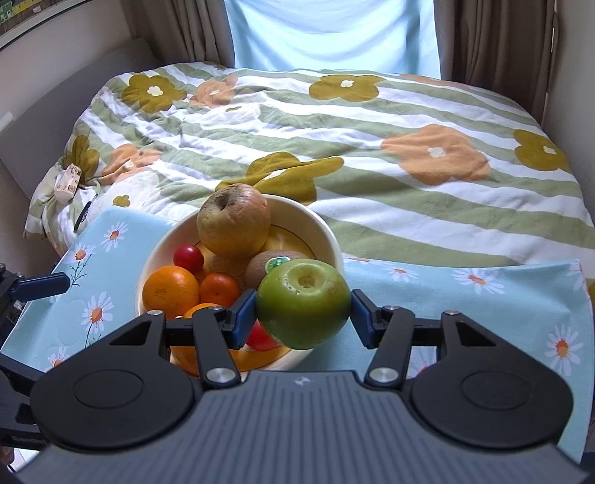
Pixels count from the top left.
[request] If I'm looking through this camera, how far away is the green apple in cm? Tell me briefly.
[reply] Around 11.8 cm.
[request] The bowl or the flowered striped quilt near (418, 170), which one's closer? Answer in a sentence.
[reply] That would be the bowl.
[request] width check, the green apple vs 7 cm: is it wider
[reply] Nope.
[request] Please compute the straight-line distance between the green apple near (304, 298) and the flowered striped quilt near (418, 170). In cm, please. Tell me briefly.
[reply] Around 55.0 cm, point to point.
